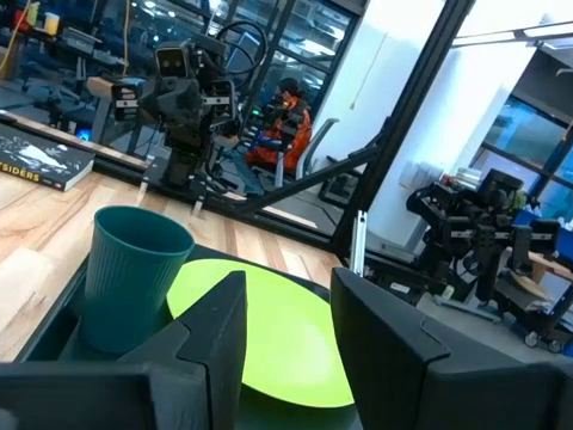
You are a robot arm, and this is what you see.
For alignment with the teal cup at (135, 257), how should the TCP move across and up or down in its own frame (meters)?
You'd move 0.094m to the left and 0.065m down.
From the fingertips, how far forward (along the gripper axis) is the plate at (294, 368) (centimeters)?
Around 22.5cm to go.
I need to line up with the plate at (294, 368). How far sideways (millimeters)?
Best guess: 33mm to the right.
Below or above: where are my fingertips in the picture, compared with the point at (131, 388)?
In the picture, the fingertips are above the point at (131, 388).
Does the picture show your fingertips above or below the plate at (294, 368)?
In the picture, the fingertips are above the plate at (294, 368).
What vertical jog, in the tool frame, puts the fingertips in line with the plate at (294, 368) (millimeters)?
Move 225mm down.
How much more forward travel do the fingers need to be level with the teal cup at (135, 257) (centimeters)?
Approximately 15.3cm.
